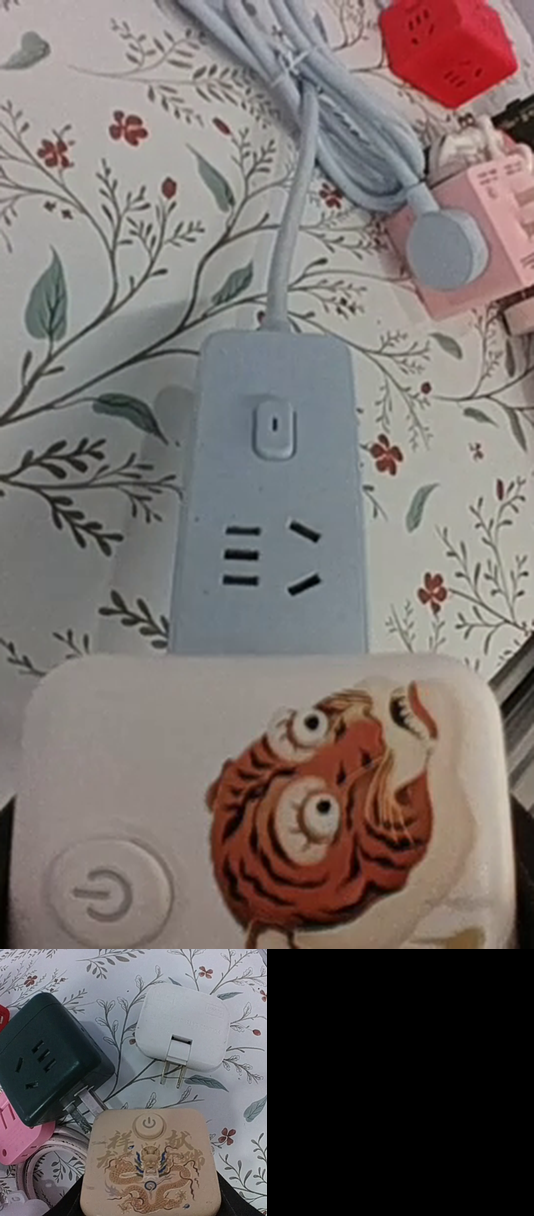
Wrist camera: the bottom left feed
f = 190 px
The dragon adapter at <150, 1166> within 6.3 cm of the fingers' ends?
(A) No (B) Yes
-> (B)
